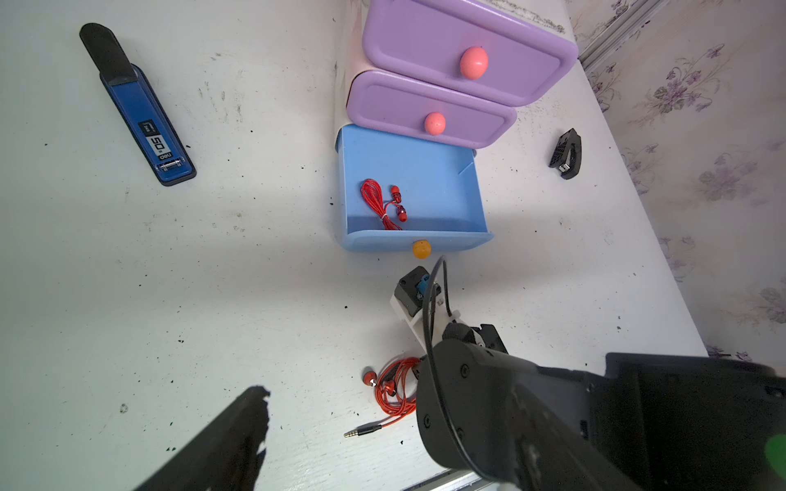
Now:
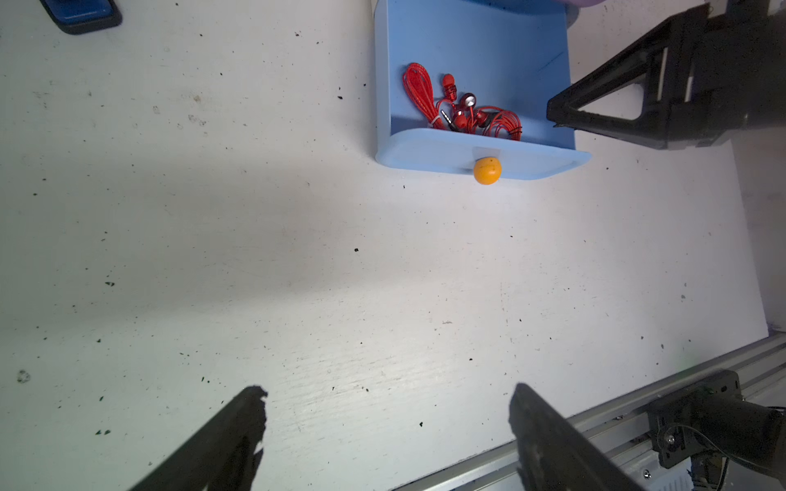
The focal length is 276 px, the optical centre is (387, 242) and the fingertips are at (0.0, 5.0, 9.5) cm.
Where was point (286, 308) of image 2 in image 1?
[297, 353]
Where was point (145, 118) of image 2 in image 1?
[207, 230]
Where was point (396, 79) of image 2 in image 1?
[356, 191]
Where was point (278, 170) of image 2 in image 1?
[291, 255]
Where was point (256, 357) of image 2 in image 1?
[276, 390]
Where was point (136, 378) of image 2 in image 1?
[194, 408]
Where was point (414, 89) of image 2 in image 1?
[367, 197]
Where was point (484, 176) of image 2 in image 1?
[419, 253]
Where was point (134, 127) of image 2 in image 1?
[200, 237]
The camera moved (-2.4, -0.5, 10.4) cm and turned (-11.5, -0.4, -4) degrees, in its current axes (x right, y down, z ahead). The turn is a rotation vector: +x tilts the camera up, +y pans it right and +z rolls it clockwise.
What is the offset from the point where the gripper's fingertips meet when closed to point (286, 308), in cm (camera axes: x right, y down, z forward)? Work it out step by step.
In image 1: (297, 353)
Lens distortion: small, but non-square pixels can throw off triangulation
Estimated depth ≈ 21.4 cm
Right of the camera ≈ -7.8 cm
Down from the camera ≈ 4.8 cm
From the fingertips = (right, down, depth) - fingertips = (-7.8, 4.8, 21.4) - (0.0, 5.0, 9.5) = (-7.8, -0.2, 11.9) cm
Would the fingertips close on that exact spot? no
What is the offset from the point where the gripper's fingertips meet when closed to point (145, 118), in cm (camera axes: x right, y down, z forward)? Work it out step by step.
In image 1: (207, 230)
Lens distortion: small
Corrected for the turn = (207, 230) rotated by (11.5, 0.4, 4) degrees = (207, 160)
Disparity in x = 207 - 145 = 62 px
Pixels from centre = 207 - 387 = -180 px
Depth = (focal length · move right - pixels from centre · move ahead) / disparity = (276 · (-2.4) - (-180) · 10.4) / 62 = (-662.4 - (-1872)) / 62 = 1209.6 / 62 = 19.5 cm
Right of the camera ≈ -17.1 cm
Down from the camera ≈ -8.2 cm
From the fingertips = (right, down, depth) - fingertips = (-17.1, -8.2, 19.5) - (0.0, 5.0, 9.5) = (-17.1, -13.2, 10.0) cm
Would the fingertips close on that exact spot? no
